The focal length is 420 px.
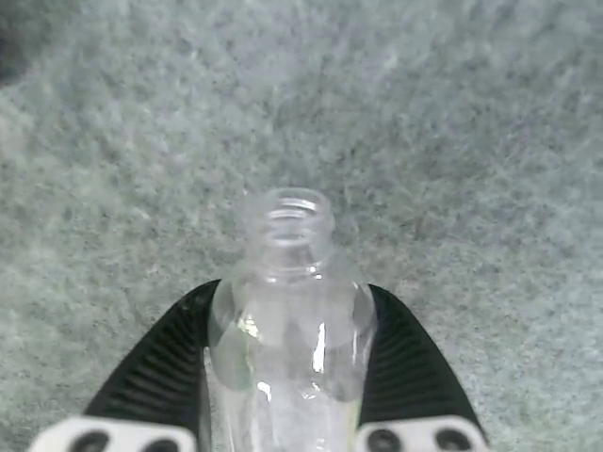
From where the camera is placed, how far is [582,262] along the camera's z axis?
0.133 m

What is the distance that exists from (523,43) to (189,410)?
115 millimetres

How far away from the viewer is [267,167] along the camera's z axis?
12.7 cm

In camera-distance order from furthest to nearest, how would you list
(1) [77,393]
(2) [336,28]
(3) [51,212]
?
(1) [77,393]
(3) [51,212]
(2) [336,28]

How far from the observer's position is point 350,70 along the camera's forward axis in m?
0.112

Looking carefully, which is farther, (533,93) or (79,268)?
(79,268)

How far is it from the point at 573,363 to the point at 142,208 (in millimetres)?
157

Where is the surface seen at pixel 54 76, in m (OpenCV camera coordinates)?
(-0.072, -0.042, 0.119)

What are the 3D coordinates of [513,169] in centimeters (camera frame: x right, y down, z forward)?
(5.8, -1.6, 12.2)

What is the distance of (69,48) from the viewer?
11.6cm

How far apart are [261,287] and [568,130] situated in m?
0.096

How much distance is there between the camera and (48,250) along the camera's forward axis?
0.478 ft

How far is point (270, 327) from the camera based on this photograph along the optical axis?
125 millimetres

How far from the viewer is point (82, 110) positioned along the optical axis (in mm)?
123

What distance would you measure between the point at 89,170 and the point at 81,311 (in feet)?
0.187

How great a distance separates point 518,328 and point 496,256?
31 millimetres

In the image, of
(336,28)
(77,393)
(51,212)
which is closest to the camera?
(336,28)

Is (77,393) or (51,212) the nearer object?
(51,212)

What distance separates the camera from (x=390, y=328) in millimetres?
110

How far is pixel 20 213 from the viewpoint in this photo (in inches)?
5.51

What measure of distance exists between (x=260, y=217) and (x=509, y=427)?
13.0 centimetres

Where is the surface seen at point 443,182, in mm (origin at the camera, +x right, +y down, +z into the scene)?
(39, -13, 125)

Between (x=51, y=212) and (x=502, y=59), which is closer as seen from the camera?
(x=502, y=59)
